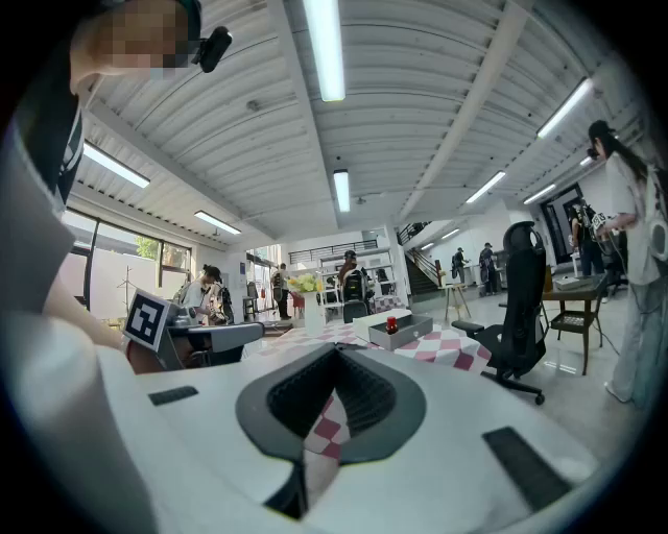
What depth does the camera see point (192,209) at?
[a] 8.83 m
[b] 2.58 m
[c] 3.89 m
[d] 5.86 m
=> b
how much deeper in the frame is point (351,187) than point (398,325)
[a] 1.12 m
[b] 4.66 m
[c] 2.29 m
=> c
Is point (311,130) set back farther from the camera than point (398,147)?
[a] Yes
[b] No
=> b
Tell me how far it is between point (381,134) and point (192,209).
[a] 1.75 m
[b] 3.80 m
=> b
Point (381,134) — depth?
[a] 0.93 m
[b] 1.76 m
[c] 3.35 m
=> b
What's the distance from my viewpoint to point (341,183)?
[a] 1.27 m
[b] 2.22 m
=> b
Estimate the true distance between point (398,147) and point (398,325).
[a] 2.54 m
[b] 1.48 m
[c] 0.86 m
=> a
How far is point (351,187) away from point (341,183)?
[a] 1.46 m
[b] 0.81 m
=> b
